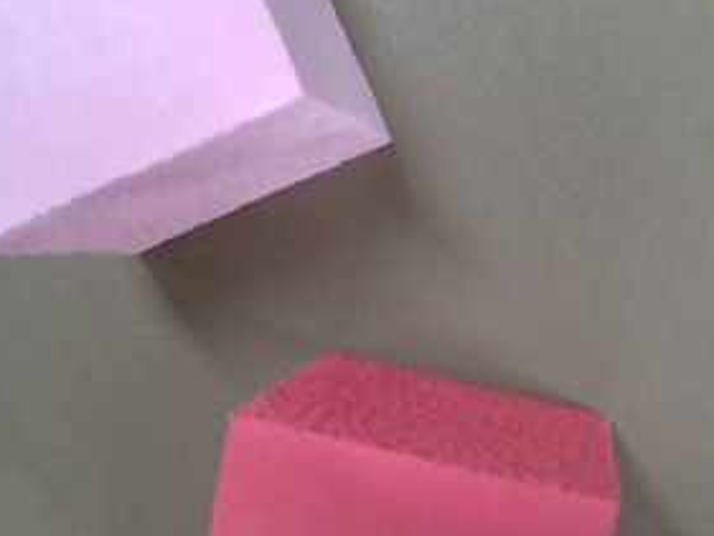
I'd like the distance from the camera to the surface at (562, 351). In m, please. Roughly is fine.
0.20
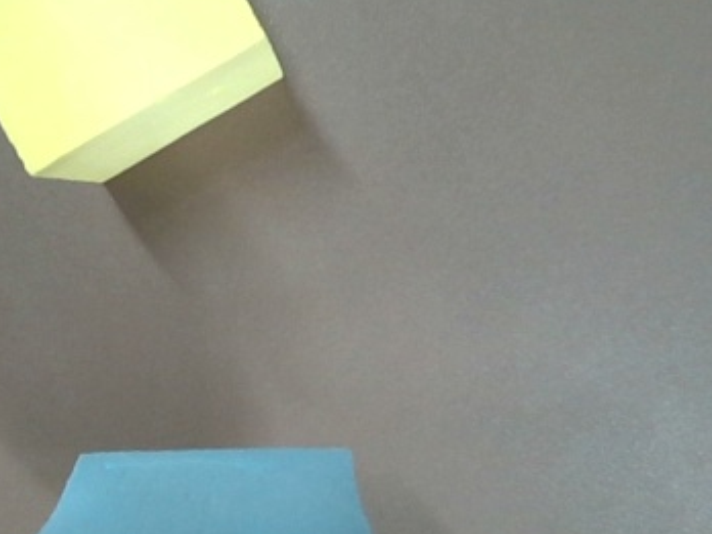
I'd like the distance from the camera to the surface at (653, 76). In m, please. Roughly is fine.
0.23
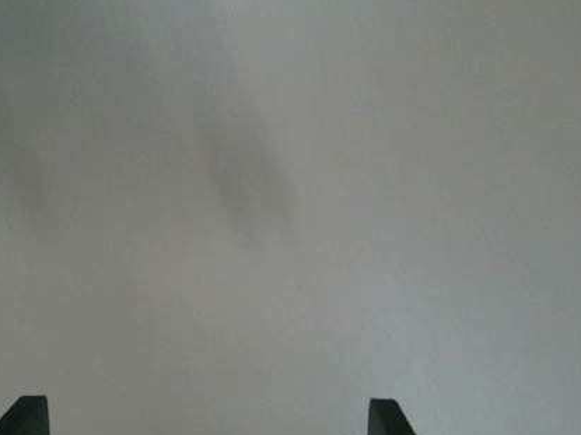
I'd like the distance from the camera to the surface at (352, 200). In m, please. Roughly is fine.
0.26
